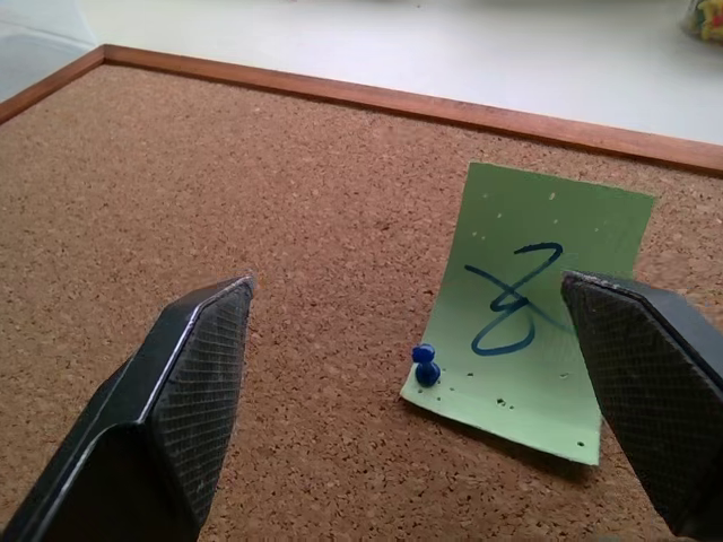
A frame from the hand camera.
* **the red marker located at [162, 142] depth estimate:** No red marker in this image.
* **distance from camera to the green note located at [531, 305]:** 139 millimeters.
* **depth of the surface at [427, 167]:** 192 millimeters.
* **nearer item, the surface at [639, 143] vs the surface at [99, 375]:** The surface at [99, 375].
* **distant one of the surface at [636, 296], the blue pushpin:** The blue pushpin.
